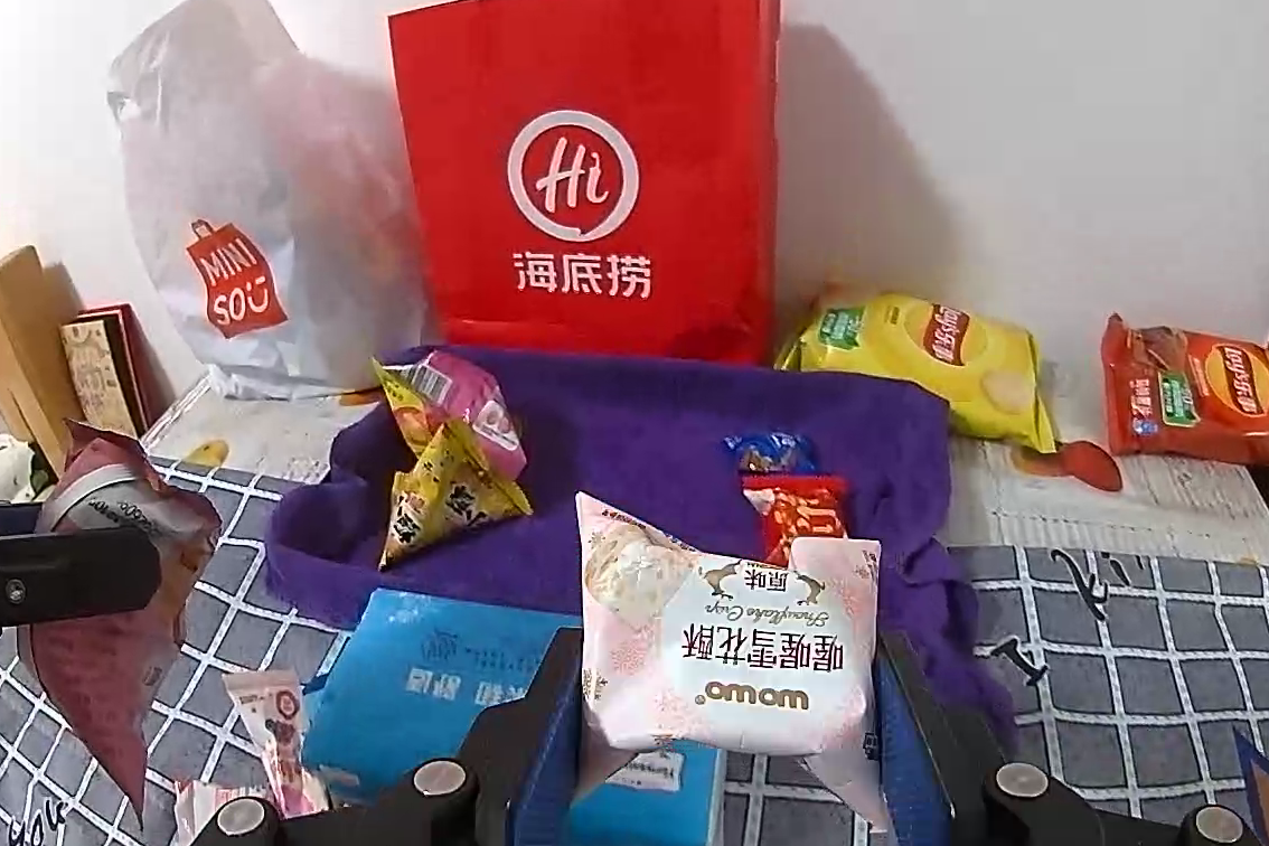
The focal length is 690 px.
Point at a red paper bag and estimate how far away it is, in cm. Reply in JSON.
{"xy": [590, 131], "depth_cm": 35.3}
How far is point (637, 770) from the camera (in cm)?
20.7
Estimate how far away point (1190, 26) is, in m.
0.333
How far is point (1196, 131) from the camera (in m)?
0.383
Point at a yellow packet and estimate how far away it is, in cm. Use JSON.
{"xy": [975, 364], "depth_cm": 43.6}
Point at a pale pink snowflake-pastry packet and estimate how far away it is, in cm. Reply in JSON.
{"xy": [726, 651], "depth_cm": 10.1}
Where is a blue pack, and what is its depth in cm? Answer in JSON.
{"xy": [422, 667], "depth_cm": 23.0}
